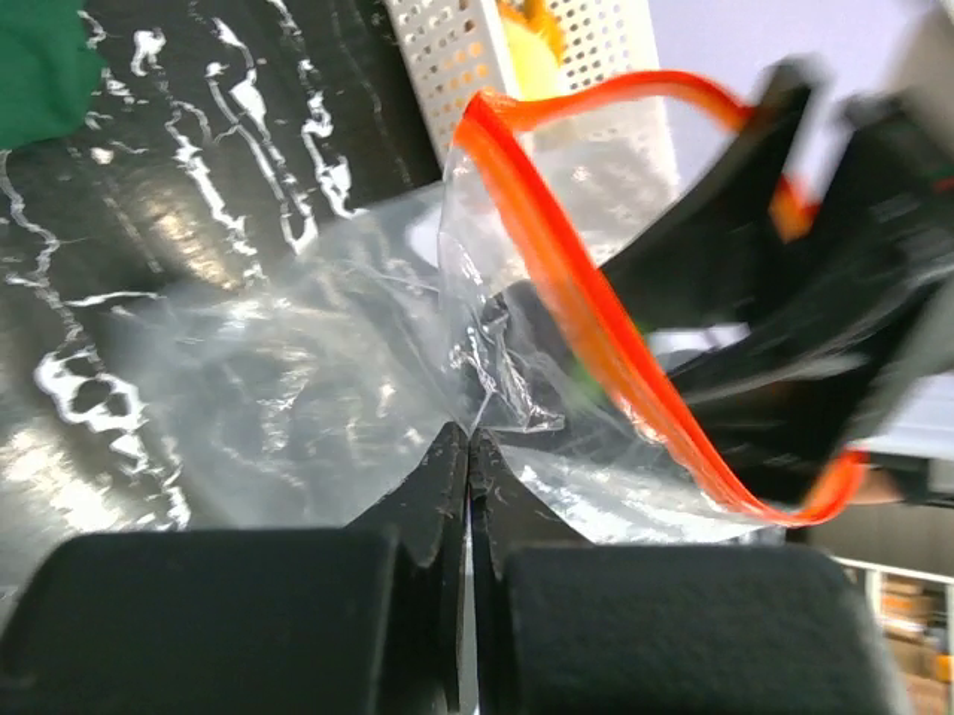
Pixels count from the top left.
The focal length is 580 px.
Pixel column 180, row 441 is 0.0 in above the tabletop.
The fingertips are 6.7 in off the tabletop.
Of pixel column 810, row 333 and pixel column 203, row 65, pixel column 810, row 333 is higher.
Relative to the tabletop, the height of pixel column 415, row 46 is 0.8 in.
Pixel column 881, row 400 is 10.0 in above the tabletop.
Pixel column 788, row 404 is 9.1 in above the tabletop.
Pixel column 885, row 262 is 10.1 in above the tabletop.
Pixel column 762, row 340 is 9.0 in above the tabletop.
